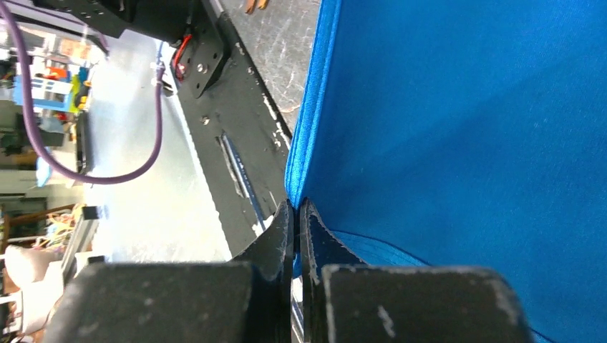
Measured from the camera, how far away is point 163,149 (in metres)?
0.398

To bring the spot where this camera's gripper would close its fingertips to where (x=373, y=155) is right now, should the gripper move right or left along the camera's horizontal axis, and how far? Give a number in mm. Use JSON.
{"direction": "right", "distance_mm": 37}

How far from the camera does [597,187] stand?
0.118 m

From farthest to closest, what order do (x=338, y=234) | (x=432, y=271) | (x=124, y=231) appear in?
(x=124, y=231) > (x=338, y=234) > (x=432, y=271)

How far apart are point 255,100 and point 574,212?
22.4 centimetres

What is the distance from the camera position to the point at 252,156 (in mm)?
271

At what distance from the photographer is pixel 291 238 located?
0.098 metres

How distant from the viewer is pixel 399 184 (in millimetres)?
155

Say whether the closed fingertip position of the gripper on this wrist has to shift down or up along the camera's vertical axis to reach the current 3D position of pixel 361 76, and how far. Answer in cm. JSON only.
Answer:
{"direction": "up", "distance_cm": 6.4}

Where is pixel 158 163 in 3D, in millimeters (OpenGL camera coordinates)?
(-190, 11, -409)

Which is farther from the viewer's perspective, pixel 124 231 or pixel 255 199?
pixel 124 231

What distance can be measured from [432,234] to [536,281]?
4.4 cm

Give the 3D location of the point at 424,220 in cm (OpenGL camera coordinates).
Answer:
(6.0, -2.3, -15.1)

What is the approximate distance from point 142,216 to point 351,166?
38.6 cm

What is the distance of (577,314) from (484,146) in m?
0.075

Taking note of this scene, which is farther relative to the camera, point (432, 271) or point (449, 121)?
point (449, 121)

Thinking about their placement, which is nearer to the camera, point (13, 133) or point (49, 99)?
point (49, 99)

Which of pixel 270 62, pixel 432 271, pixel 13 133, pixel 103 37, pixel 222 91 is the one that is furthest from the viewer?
pixel 13 133

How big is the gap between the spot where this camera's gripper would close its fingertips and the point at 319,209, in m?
0.018

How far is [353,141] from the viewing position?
157 millimetres

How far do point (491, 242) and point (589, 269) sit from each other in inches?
1.30

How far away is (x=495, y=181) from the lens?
0.452ft

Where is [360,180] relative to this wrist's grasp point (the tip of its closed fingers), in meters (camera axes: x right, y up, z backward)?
(0.031, 0.013, -0.009)

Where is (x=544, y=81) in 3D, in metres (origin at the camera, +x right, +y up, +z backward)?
(0.101, 0.038, -0.128)

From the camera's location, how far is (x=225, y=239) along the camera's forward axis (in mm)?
293

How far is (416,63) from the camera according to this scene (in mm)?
149

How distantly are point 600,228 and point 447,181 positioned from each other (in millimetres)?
56
